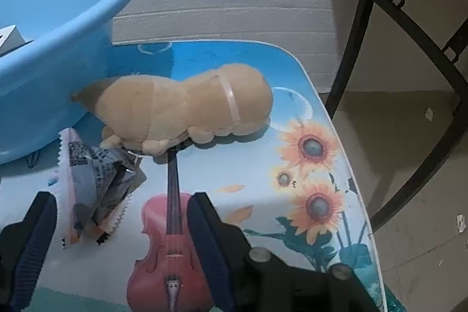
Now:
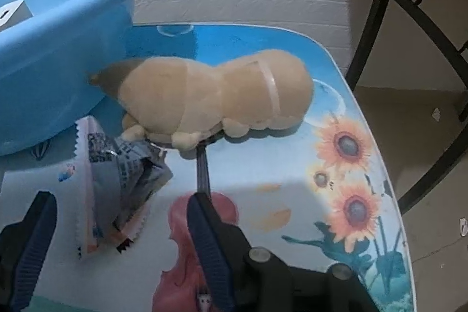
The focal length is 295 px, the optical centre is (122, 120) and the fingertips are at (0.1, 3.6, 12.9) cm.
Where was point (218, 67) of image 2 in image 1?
[183, 82]
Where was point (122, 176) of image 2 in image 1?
[96, 177]
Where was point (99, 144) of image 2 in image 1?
[77, 150]
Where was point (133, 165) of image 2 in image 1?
[106, 168]
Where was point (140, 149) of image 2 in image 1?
[113, 154]
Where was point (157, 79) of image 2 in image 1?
[128, 96]
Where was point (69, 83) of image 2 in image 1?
[57, 100]
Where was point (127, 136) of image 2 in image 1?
[105, 144]
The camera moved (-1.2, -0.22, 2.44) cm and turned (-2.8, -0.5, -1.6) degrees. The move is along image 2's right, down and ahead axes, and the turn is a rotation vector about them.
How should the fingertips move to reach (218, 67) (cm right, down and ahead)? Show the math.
In image 1: (183, 82)
Lens distortion: too large to triangulate
Estimated depth: about 14.9 cm
Right of the camera: about 5.1 cm
Down from the camera: about -2.8 cm
From the fingertips = (right, down, depth) - fingertips = (5.1, -2.8, 14.9) - (0.1, 3.6, 12.9) = (5.0, -6.4, 2.0) cm
Between the fingers? no
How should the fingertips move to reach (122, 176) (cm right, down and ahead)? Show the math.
In image 1: (96, 177)
Lens distortion: small
Without the rotation = (96, 177) rotated by (2.8, 0.5, 1.6) degrees = (97, 161)
Parallax in x = 97 - 122 = -25 px
Pixels from centre = 97 - 122 = -25 px
Depth = (focal length * move right - pixels from centre * move ahead) / parallax = (295 * (-1.2) - (-25) * 2.44) / (-25) = (-354 - (-61)) / (-25) = -293 / (-25) = 11.7 cm
Right of the camera = (x - centre x) * depth / focal length = (122 - 122) * 11.7 / 295 = 0.0 cm
Down from the camera = (y - centre y) * depth / focal length = (176 - 120) * 11.7 / 295 = 2.2 cm
From the fingertips = (right, down, depth) - fingertips = (0.0, 2.2, 11.7) - (0.1, 3.6, 12.9) = (-0.1, -1.4, -1.2) cm
Between the fingers? maybe
